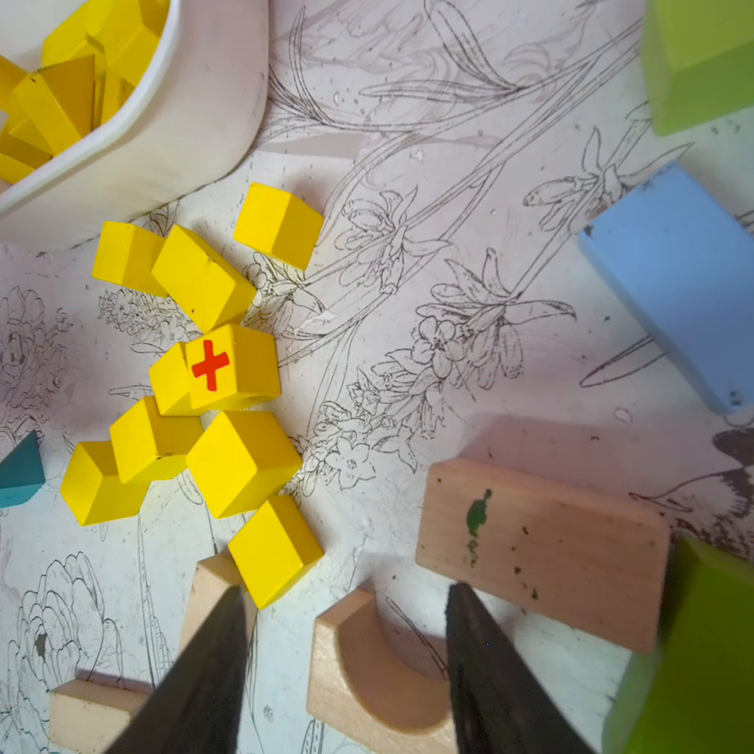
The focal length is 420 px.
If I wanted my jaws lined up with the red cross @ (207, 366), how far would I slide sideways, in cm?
About 6.0 cm left.

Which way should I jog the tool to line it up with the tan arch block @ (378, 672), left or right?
Right, no doubt.

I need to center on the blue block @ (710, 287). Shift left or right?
Right, I think.

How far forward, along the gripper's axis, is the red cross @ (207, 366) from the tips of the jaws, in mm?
Close to 101 mm.

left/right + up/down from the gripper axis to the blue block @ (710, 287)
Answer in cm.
It's 9.5 cm right and 5.6 cm up in the gripper's frame.

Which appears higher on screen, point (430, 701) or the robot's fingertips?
In the 2D image, the robot's fingertips appear higher than point (430, 701).

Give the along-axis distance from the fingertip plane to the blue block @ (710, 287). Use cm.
Around 4.6 cm to go.

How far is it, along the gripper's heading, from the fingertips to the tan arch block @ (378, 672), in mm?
Approximately 25 mm.

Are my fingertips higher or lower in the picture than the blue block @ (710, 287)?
In the picture, the fingertips appear lower than the blue block @ (710, 287).

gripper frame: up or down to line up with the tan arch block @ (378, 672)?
Shift down.

